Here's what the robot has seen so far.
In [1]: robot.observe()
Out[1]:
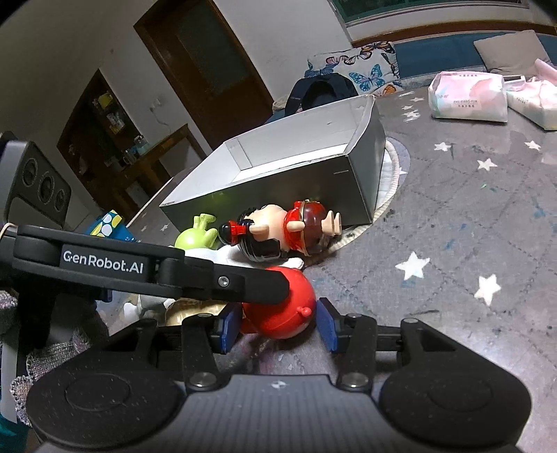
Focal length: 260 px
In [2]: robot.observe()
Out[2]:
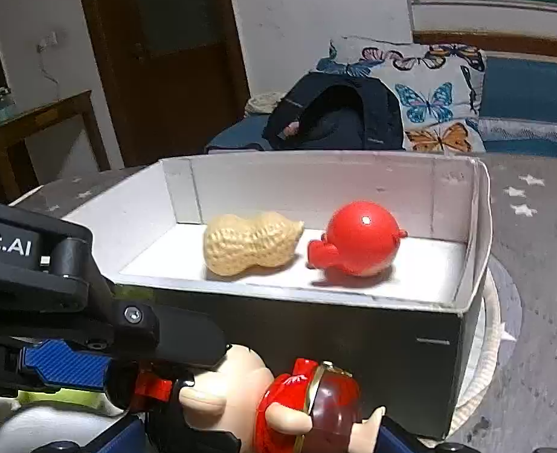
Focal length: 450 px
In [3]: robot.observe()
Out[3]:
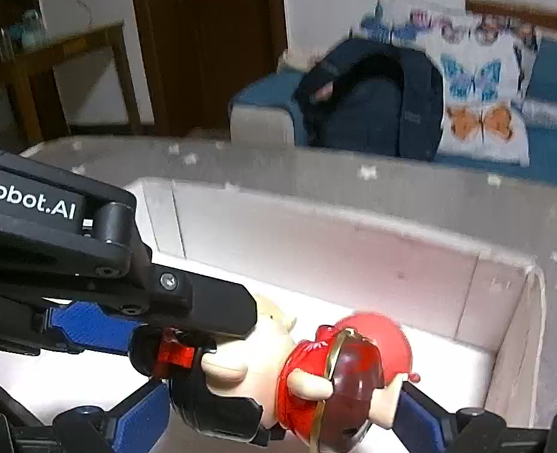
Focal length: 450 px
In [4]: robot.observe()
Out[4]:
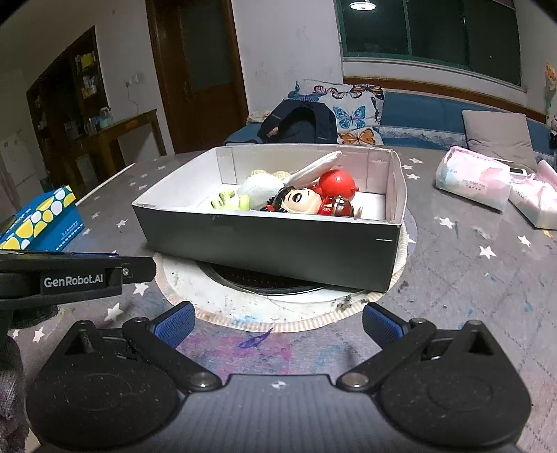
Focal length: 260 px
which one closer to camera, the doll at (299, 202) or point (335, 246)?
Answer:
Point (335, 246).
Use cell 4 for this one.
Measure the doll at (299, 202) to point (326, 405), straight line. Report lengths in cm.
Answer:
22 cm.
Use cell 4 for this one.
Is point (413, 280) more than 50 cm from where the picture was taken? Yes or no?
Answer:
No.
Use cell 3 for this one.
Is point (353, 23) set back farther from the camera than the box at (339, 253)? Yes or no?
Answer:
Yes.
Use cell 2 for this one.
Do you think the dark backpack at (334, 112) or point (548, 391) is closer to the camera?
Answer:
Point (548, 391).
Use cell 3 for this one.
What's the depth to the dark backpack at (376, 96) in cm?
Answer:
118 cm.
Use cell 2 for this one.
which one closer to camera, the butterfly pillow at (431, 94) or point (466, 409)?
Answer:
Point (466, 409).
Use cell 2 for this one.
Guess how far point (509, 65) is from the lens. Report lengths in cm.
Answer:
155 cm.
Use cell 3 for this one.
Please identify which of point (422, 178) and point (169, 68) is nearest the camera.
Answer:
Point (422, 178).
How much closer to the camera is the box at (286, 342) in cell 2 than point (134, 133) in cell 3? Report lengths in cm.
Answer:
240 cm.
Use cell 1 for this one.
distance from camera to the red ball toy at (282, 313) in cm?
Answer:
15 cm.
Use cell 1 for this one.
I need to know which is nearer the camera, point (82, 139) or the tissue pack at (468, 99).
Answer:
The tissue pack at (468, 99).
